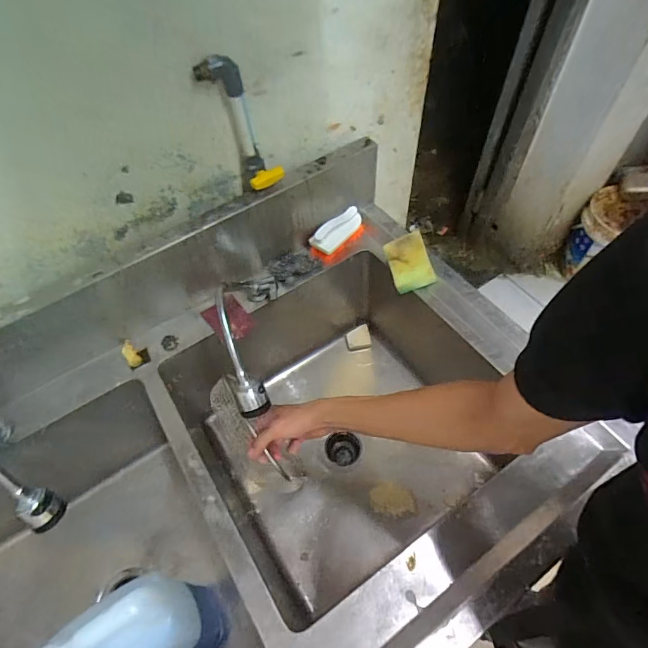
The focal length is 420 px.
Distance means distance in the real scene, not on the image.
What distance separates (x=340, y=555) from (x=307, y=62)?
954mm

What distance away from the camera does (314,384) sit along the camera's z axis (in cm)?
108.3

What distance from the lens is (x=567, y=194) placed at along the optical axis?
1591 millimetres

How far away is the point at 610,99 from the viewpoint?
1.299 m

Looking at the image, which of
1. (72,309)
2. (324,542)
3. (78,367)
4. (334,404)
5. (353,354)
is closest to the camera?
(334,404)

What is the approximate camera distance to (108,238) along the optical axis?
2.514ft

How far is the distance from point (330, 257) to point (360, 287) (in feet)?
0.574

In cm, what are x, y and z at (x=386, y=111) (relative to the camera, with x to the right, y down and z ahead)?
(13.5, -45.9, 90.0)

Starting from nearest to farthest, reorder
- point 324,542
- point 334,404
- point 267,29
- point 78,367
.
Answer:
point 334,404, point 267,29, point 78,367, point 324,542

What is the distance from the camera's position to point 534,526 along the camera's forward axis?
1.903 ft

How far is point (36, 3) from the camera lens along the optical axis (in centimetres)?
51.0

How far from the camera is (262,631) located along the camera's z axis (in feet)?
1.796

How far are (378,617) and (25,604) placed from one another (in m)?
0.796

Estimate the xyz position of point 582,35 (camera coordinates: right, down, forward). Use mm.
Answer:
(759, -847, 1222)

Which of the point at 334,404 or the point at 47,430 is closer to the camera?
the point at 334,404

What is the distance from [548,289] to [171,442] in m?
1.816

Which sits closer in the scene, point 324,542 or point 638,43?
point 324,542

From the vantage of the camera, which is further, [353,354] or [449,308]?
[353,354]

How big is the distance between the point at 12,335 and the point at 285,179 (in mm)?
534

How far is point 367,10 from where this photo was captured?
2.517 feet

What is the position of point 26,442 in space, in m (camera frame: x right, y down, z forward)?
(-0.544, 0.217, 0.760)

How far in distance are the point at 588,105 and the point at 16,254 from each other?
5.323 feet

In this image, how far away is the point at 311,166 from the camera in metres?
0.817
